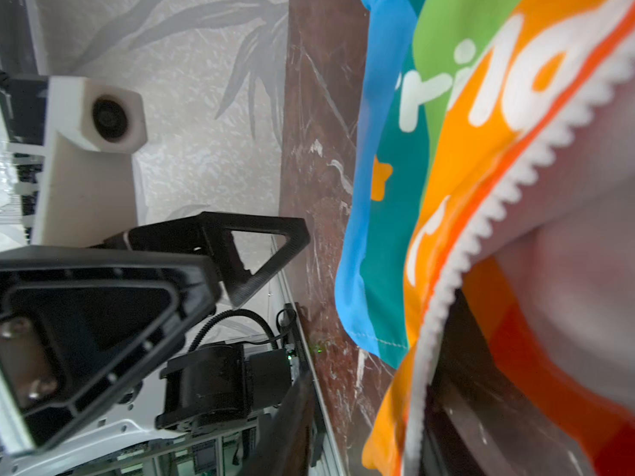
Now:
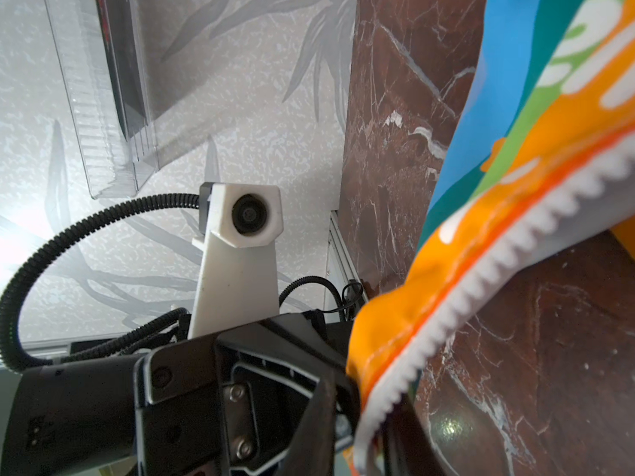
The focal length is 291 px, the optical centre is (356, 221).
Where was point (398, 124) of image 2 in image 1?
[319, 153]
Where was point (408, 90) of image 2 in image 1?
[326, 121]
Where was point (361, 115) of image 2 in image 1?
[293, 138]
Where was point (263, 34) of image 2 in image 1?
[191, 50]
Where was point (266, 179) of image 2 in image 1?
[199, 198]
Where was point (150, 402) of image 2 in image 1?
moved
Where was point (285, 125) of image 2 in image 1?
[218, 142]
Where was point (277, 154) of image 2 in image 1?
[210, 172]
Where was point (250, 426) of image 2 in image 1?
moved
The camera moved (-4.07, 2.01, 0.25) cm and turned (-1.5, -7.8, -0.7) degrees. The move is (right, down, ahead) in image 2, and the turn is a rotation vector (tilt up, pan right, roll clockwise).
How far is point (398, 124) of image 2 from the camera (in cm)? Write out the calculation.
In image 1: (319, 153)
Lens distortion: small
Without the rotation = (319, 153) rotated by (1.5, 7.8, 0.7) degrees = (360, 145)
Disparity in x = 360 − 398 = -38 px
Pixels from centre = 360 − 356 = 4 px
Depth = (focal length × move right − pixels from centre × move ahead) / disparity = (291 × (-4.07) − 4 × 0.25) / (-38) = (-1184.37 − 1) / (-38) = -1185.37 / (-38) = 31.2 cm
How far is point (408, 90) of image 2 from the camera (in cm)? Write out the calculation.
In image 1: (326, 121)
Lens distortion: small, but non-square pixels can throw off triangulation
Estimated depth ≈ 28.8 cm
